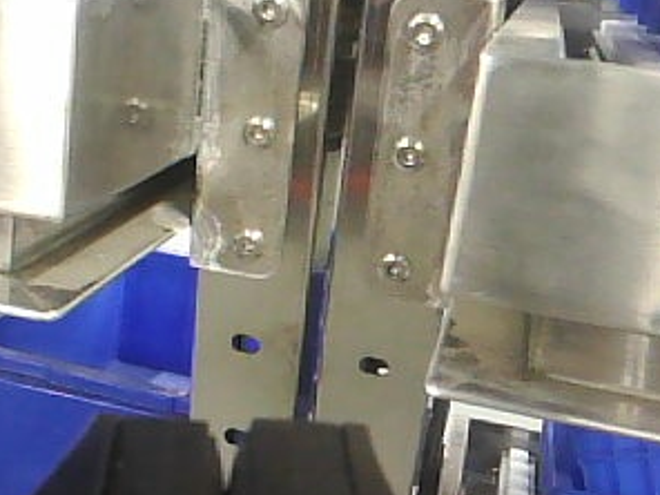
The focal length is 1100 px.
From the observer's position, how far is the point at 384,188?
443 mm

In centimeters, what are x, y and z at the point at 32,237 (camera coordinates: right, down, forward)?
(-9.7, -0.3, 35.5)

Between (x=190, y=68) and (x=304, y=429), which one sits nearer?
(x=304, y=429)

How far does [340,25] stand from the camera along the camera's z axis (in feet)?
1.410

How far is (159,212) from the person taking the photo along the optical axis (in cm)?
46.2

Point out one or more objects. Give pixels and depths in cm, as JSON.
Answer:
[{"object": "perforated uprights", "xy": [253, 308], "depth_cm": 48.1}]

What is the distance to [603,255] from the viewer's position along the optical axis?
302 mm

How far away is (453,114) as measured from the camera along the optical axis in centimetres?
42.9

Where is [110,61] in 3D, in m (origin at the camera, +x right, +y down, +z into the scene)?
(-0.066, -0.057, 0.331)

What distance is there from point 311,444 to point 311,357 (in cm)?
38.0

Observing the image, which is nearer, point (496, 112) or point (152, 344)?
point (496, 112)

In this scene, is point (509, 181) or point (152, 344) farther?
point (152, 344)

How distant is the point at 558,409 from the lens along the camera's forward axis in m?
0.324

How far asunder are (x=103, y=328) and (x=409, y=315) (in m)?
0.942

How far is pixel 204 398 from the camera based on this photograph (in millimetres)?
507

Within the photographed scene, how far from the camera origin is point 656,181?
29.4cm

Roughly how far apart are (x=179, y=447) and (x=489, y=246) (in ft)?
0.675

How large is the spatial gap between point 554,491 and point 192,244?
1.737 ft
